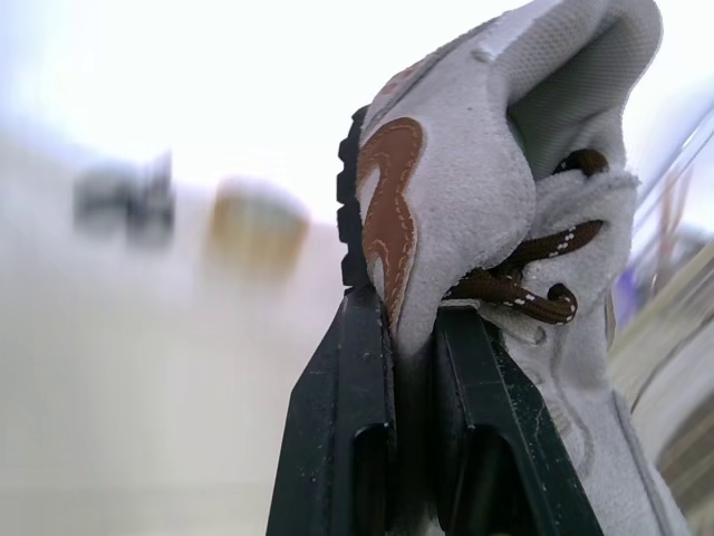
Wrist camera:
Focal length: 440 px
**Question:** Please report the distance between the lens and the small grey shoe at column 470, row 179. No need to be exact. Tell me briefly.
**Answer:** It's 74 mm away.

**Question:** What depth would a depth sensor at the camera report for the surface at column 484, row 68? No need to be exact. Tell me briefly.
**Answer:** 80 mm.

**Question:** What's the camera depth reading for the surface at column 328, row 418? No need to be exact. Use a full sentence.
**Answer:** The camera is 60 mm from the surface at column 328, row 418.

**Question:** How far is the surface at column 475, row 166 from where the picture was taken? No need to be exact. Use a full sentence.
**Answer:** The camera is 75 mm from the surface at column 475, row 166.

